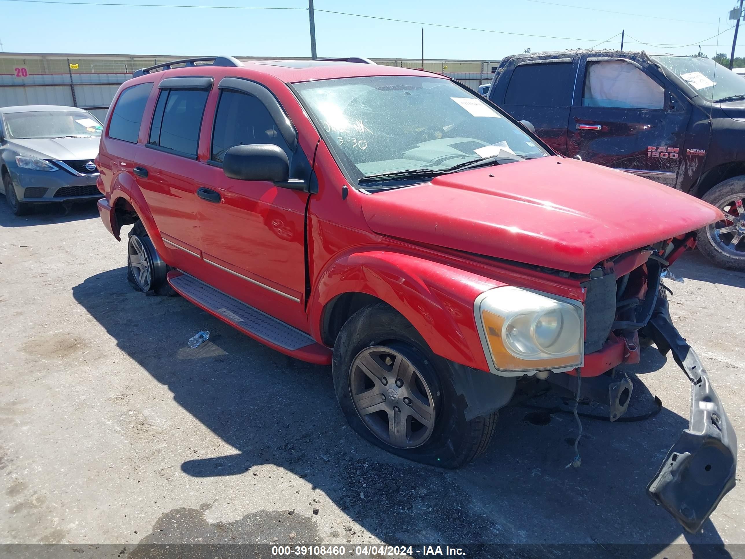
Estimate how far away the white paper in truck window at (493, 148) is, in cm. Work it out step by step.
Endpoints: (474, 151), (511, 149)
Real size ≈ 22.5 cm
Size in pixels = √((511 - 474)² + (151 - 149)²) = 37 px
Focal length ≈ 570 px
Depth = focal length · real size / size in pixels = 570 · 22.5 / 37 = 346.6 cm
